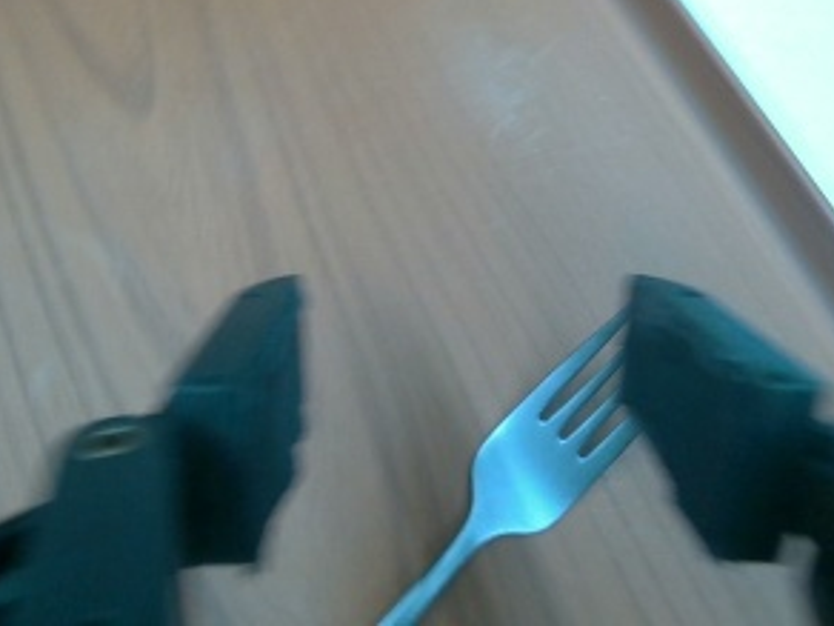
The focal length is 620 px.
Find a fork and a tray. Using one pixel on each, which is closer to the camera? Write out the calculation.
Fork: at (526, 467), depth ≈ 14.6 cm
Tray: at (18, 155), depth ≈ 17.1 cm
Depths: 14.6 < 17.1
Closer to the camera: fork
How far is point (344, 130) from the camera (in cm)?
17.5
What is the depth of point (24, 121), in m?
0.17
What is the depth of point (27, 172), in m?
0.17
